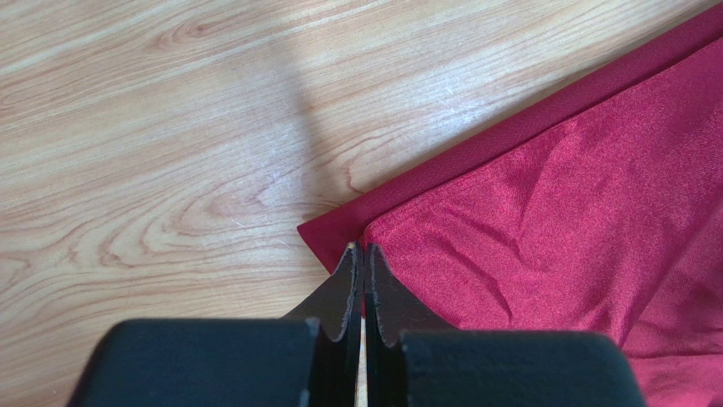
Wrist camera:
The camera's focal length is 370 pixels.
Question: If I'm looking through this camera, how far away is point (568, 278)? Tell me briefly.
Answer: Estimated at 178 millimetres.

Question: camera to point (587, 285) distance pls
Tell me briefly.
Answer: The camera is 180 millimetres from point (587, 285).

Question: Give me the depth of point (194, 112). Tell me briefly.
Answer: Around 145 millimetres.

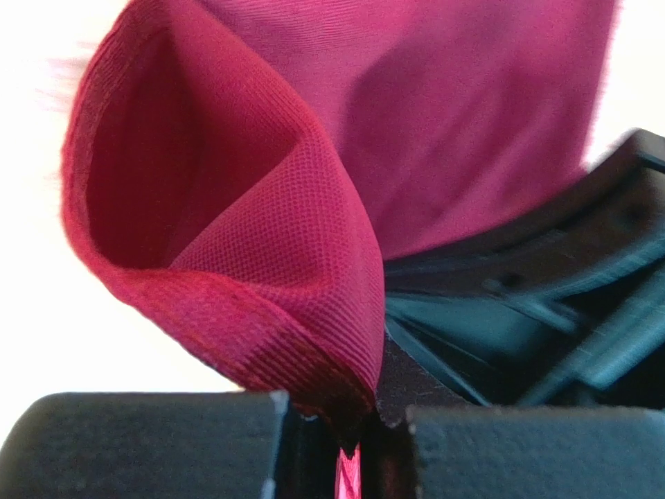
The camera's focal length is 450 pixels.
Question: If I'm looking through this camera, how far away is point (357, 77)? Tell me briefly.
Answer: Estimated at 142 millimetres.

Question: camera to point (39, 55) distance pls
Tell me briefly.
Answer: The camera is 106 millimetres from point (39, 55).

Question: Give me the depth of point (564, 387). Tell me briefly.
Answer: Around 120 millimetres.

